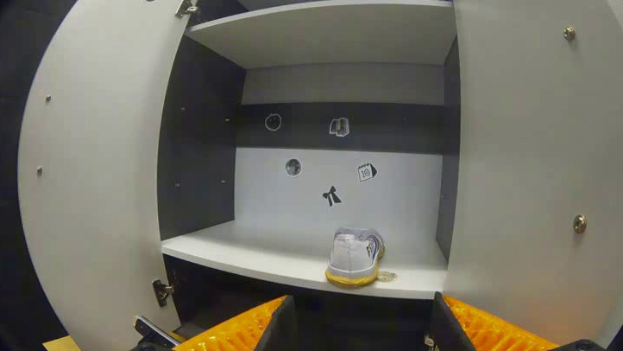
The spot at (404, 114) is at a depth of 566mm.
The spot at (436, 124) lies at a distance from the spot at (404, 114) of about 75mm.
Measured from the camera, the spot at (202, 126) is 546mm away.
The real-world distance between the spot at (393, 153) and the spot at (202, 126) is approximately 415mm.
